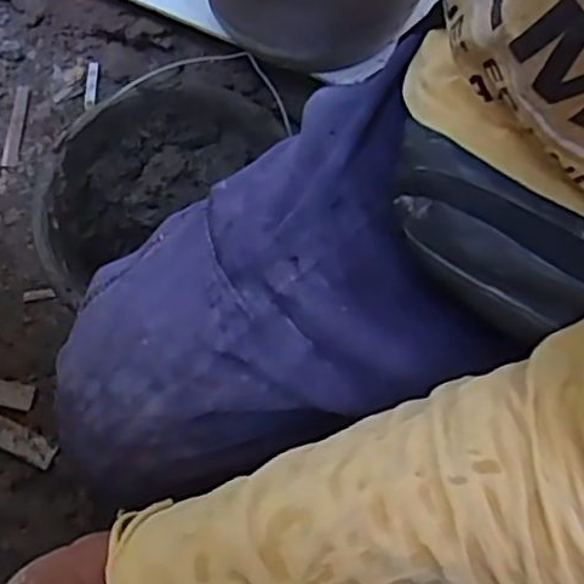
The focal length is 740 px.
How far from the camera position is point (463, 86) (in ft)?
1.395

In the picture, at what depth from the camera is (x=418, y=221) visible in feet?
1.349

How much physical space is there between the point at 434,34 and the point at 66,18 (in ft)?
1.651

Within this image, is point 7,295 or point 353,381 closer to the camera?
point 353,381

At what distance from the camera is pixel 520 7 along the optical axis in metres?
0.303

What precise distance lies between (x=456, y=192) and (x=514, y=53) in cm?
9.5

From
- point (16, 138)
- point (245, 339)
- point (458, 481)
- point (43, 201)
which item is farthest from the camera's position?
point (16, 138)

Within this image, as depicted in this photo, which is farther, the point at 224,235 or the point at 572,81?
the point at 224,235

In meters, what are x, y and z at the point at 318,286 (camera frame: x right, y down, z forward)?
(0.015, -0.004, 0.446)

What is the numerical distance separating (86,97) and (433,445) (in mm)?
623

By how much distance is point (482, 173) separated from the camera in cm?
40.5

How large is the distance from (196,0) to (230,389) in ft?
1.480

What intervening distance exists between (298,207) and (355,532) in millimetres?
179

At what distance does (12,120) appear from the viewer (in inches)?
32.29

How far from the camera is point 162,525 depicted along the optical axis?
37.0 cm

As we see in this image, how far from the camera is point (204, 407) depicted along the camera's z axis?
42.7cm

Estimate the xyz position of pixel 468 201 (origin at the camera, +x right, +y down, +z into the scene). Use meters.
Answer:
(0.092, -0.049, 0.399)

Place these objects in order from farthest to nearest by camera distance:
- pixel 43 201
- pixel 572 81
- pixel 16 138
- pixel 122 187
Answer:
1. pixel 16 138
2. pixel 122 187
3. pixel 43 201
4. pixel 572 81

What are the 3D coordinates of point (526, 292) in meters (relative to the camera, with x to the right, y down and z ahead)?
(0.118, -0.002, 0.400)

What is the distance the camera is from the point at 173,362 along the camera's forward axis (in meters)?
0.429

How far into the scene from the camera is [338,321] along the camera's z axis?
444 mm

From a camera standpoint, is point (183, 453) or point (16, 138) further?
point (16, 138)

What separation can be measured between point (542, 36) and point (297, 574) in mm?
256
